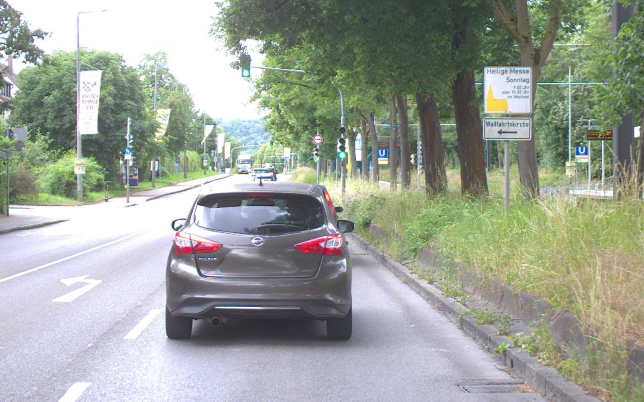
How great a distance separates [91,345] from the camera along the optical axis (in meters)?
13.0

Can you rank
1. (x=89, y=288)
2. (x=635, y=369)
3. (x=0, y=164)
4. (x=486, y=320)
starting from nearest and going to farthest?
(x=635, y=369) < (x=486, y=320) < (x=89, y=288) < (x=0, y=164)

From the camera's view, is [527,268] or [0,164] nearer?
[527,268]

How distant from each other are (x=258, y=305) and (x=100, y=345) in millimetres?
1593

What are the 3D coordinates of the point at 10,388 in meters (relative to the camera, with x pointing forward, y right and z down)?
(10.30, -2.26, 1.35)

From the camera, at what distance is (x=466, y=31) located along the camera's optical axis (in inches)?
1186

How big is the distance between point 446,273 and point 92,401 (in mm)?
10113

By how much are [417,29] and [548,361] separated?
77.9 feet

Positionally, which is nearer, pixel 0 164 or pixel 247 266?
pixel 247 266

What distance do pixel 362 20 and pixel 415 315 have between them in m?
19.5

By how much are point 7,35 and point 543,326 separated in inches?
1372

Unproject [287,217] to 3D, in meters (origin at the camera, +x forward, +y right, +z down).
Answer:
(12.84, -0.31, 0.15)

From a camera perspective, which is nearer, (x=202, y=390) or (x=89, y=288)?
(x=202, y=390)

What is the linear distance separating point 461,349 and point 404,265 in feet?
36.5

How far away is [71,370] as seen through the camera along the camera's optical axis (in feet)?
37.7

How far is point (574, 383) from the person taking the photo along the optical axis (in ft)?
32.5

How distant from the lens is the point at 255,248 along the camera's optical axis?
41.5 feet

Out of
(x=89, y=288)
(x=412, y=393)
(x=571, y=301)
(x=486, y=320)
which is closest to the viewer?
(x=412, y=393)

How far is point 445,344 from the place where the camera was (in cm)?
1352

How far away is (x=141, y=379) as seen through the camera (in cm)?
1094

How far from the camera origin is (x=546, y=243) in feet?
48.3

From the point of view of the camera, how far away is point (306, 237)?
12801 mm

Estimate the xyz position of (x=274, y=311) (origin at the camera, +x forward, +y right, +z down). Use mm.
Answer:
(12633, -416, 979)
